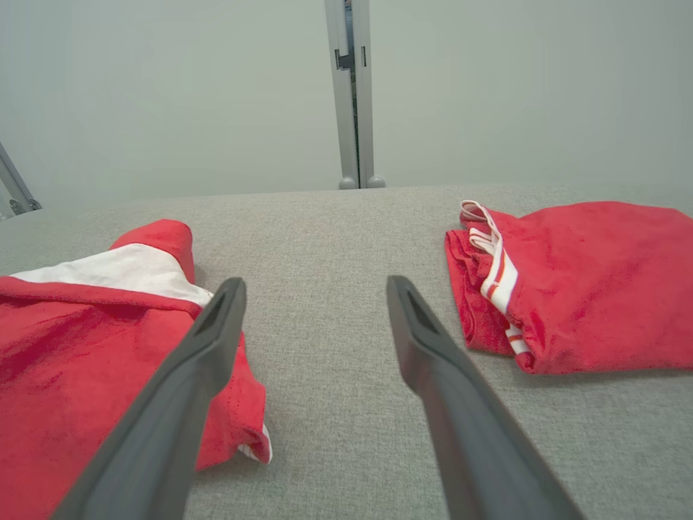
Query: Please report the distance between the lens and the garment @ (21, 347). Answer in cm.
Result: 20.8 cm
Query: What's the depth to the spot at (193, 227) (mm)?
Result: 415 mm
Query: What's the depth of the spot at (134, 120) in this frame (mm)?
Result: 809 mm
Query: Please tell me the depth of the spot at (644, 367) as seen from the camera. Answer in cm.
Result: 22.0 cm
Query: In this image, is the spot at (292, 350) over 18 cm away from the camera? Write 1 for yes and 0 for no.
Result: 1
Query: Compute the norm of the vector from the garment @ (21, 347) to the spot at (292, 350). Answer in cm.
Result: 18.3 cm
